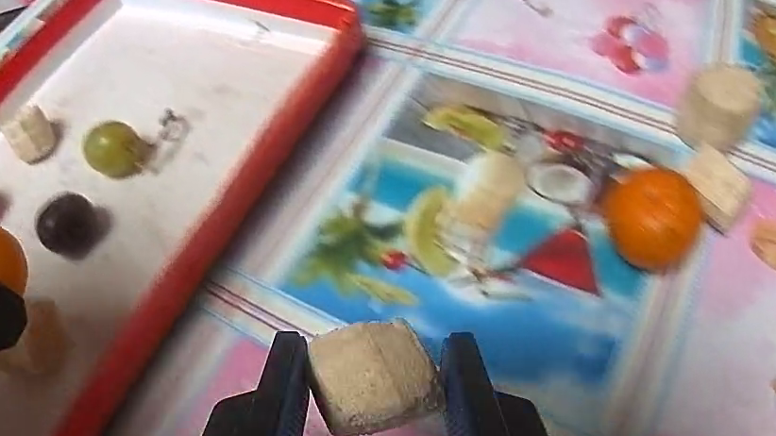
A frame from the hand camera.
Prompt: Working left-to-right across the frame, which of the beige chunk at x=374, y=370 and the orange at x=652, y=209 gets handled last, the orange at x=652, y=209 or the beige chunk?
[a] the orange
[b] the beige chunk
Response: a

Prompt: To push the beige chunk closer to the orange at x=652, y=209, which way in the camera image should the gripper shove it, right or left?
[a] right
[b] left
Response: a

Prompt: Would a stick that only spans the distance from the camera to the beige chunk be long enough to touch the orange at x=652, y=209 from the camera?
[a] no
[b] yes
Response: a

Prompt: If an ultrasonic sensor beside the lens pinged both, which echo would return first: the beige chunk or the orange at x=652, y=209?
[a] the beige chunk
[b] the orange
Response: a

